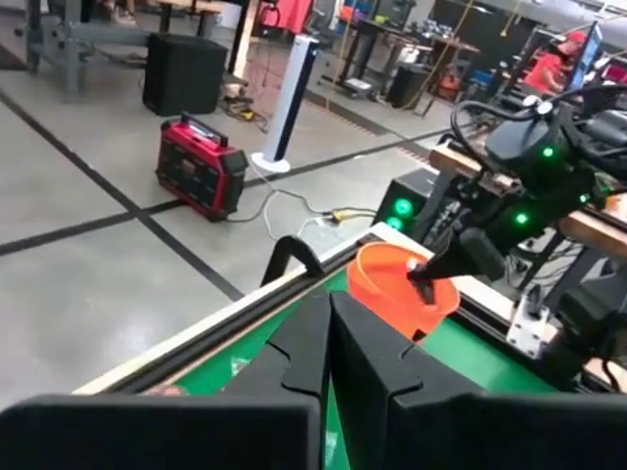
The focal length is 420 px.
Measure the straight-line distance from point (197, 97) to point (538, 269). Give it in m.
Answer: 2.81 meters
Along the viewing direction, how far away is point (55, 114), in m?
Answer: 2.78 meters
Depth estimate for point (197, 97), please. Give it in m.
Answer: 3.43 meters
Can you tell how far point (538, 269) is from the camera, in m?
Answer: 2.67 meters
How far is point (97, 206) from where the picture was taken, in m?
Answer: 2.07 meters
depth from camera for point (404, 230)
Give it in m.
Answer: 2.29 meters
